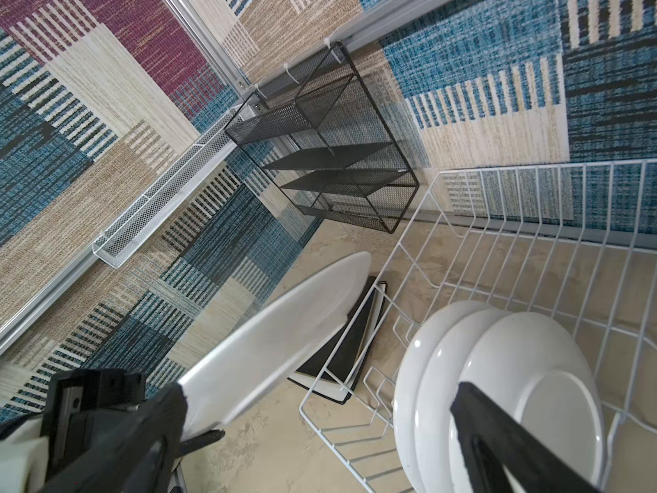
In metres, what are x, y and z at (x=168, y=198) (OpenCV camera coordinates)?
(-0.372, -0.104, 0.631)

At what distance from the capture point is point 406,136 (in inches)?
21.50

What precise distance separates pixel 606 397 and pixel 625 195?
0.249 meters

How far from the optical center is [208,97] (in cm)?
69.1

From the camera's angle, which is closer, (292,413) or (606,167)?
(606,167)

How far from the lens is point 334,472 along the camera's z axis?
42.4cm

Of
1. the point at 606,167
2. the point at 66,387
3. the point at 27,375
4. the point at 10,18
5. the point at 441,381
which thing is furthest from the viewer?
the point at 27,375

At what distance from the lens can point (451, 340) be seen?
0.263 meters

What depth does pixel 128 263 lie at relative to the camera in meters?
0.642

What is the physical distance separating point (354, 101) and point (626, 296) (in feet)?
1.637

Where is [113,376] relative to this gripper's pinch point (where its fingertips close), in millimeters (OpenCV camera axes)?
(-158, 42, 110)

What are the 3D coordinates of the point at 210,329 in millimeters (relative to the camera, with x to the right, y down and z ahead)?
(-338, 222, 786)

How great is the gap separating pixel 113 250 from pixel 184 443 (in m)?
0.504

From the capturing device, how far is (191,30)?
2.086 feet

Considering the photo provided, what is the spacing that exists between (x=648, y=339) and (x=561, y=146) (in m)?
0.240

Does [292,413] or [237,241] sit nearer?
[292,413]

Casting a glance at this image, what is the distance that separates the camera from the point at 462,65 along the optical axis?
39.0 centimetres

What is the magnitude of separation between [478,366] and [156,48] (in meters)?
0.813

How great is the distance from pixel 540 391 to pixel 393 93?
1.470ft

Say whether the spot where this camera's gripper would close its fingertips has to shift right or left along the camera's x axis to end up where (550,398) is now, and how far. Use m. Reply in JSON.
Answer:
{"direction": "right", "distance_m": 0.194}

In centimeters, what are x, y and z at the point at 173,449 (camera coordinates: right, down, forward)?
(-4.9, 6.0, 8.7)

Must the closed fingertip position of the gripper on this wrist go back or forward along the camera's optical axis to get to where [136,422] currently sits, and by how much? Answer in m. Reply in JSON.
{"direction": "back", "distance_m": 0.022}

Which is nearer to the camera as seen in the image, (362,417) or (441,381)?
(441,381)

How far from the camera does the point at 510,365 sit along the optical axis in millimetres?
242

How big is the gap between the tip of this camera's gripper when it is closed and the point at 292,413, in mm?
500

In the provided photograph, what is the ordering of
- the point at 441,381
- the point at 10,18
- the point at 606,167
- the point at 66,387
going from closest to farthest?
the point at 66,387 → the point at 441,381 → the point at 606,167 → the point at 10,18

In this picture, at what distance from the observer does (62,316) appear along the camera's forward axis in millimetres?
581
